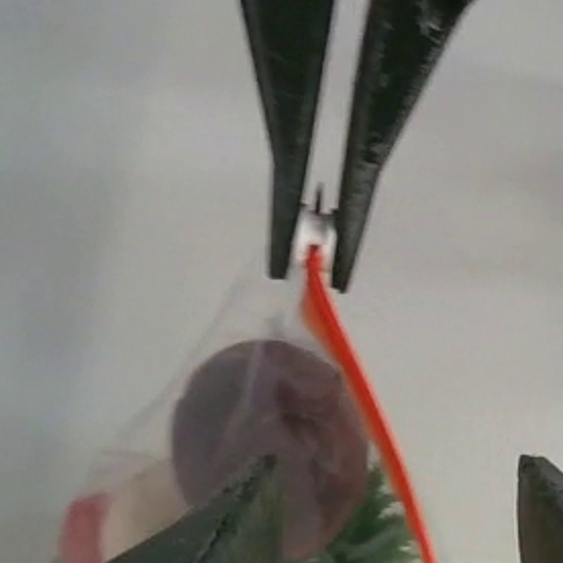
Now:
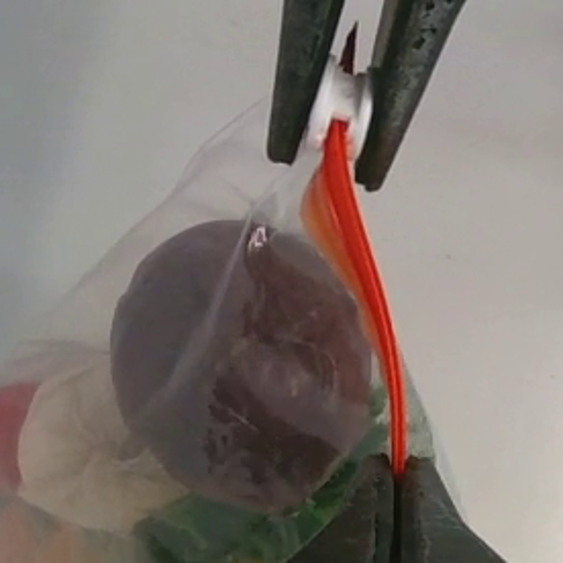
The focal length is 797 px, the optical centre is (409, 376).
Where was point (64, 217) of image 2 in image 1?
[113, 375]
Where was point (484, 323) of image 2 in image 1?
[480, 421]
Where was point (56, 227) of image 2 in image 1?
[107, 384]
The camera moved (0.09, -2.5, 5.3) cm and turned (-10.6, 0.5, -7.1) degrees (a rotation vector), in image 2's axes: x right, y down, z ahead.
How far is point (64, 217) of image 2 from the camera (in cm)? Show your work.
In image 1: (113, 375)
Lens distortion: small
With the camera's turn undone = (113, 375) rotated by (10.6, -0.5, 7.1) degrees = (110, 188)
Parallax in x = 110 − 64 = 46 px
Pixels from centre = 110 − 409 = -299 px
Depth = (focal length × move right − pixels from centre × move ahead) / parallax = (797 × 0.09 − (-299) × 5.3) / 46 = (71.73 − (-1584.7)) / 46 = 1656.43 / 46 = 36.0 cm
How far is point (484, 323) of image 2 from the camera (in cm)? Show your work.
In image 1: (480, 421)
Lens distortion: small
With the camera's turn undone = (480, 421) rotated by (10.6, -0.5, 7.1) degrees = (476, 281)
Parallax in y = 281 − 323 = -42 px
Pixels from centre = 281 − 376 = -95 px
Depth = (focal length × move down − pixels from centre × move ahead) / parallax = (797 × (-2.5) − (-95) × 5.3) / (-42) = (-1992.5 − (-503.5)) / (-42) = -1489 / (-42) = 35.5 cm
